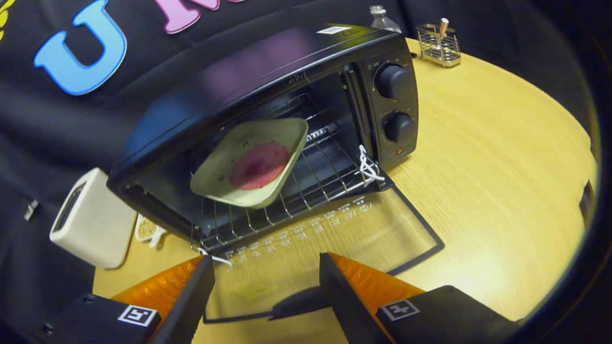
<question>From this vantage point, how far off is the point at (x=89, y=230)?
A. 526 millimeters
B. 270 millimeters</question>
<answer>B</answer>
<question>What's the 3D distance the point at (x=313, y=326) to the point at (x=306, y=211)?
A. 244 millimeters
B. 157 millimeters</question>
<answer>B</answer>
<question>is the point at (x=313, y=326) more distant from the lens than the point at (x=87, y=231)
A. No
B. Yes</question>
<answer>A</answer>
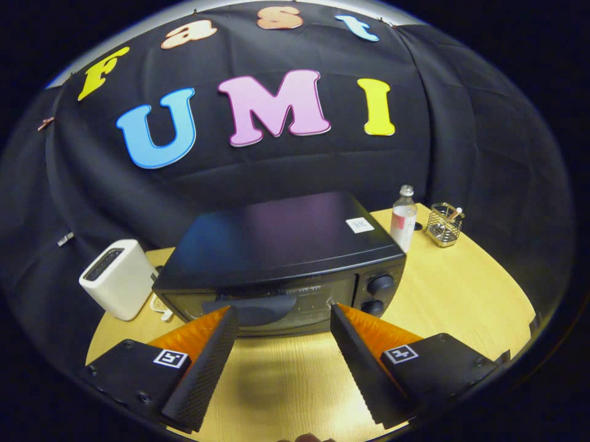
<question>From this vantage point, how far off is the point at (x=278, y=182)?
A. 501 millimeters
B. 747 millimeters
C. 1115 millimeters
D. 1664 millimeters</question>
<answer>B</answer>
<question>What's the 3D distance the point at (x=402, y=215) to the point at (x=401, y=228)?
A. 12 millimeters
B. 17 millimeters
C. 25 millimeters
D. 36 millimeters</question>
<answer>D</answer>
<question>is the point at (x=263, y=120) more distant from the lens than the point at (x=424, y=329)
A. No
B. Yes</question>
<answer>B</answer>
